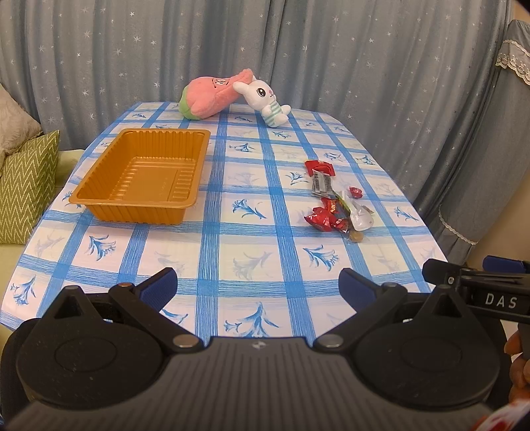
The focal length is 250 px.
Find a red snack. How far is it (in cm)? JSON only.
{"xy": [323, 166], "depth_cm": 54.7}
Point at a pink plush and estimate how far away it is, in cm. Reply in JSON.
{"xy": [207, 94], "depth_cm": 64.7}
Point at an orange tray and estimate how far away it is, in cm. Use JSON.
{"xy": [146, 178], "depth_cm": 46.7}
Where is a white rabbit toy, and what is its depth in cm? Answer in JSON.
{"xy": [258, 94], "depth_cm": 65.1}
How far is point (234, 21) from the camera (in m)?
0.725
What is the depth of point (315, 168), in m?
0.545
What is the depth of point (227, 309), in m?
0.291
